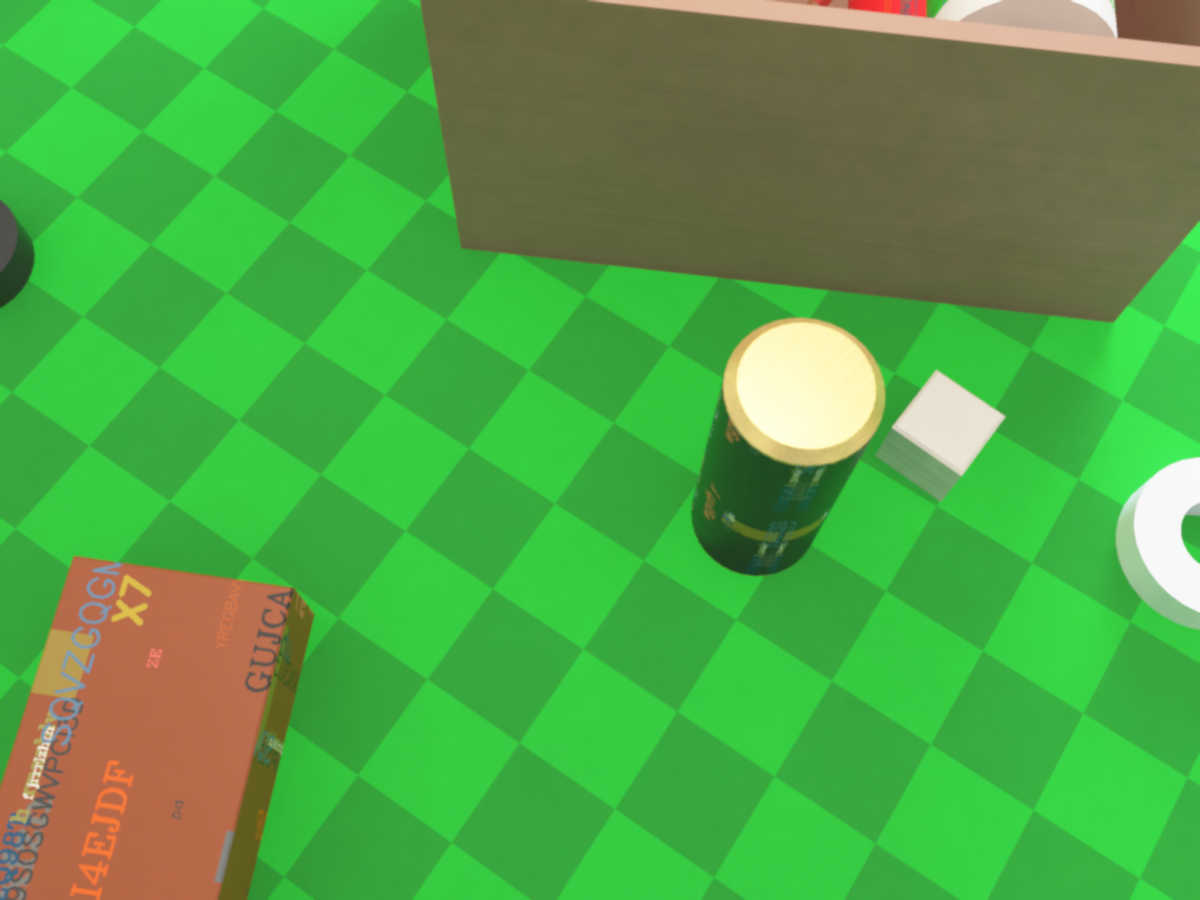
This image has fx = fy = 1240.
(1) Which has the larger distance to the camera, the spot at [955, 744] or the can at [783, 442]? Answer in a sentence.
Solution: Out of the spot at [955, 744] and the can at [783, 442], the one further from the camera is the spot at [955, 744].
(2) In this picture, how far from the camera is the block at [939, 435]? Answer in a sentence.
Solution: The camera sees the block at [939, 435] at a depth of 20 inches.
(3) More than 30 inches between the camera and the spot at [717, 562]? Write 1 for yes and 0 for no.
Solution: 0
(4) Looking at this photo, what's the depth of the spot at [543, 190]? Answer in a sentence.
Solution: The estimated depth of the spot at [543, 190] from the camera is 21 inches.
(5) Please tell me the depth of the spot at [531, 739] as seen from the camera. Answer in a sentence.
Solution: Looking through the camera, the spot at [531, 739] is about 19 inches away.
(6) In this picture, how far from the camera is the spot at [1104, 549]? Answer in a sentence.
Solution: In this image, the depth of the spot at [1104, 549] is roughly 21 inches.
